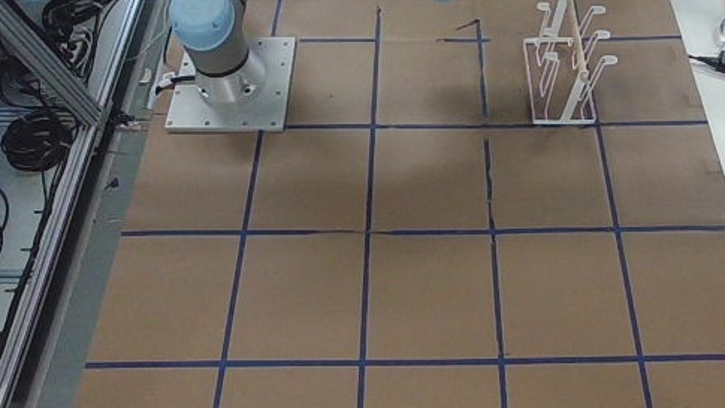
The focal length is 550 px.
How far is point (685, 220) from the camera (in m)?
1.063
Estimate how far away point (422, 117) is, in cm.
119.0
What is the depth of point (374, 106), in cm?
120.5
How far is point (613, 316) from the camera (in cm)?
97.9
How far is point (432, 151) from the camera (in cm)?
115.0
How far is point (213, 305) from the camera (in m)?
0.996
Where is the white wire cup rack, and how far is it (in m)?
(558, 68), 1.081 m
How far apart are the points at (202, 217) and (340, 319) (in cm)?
34.6
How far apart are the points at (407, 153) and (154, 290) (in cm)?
53.9
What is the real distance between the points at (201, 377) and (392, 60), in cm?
74.4
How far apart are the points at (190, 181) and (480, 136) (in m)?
0.601
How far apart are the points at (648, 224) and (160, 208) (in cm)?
95.0
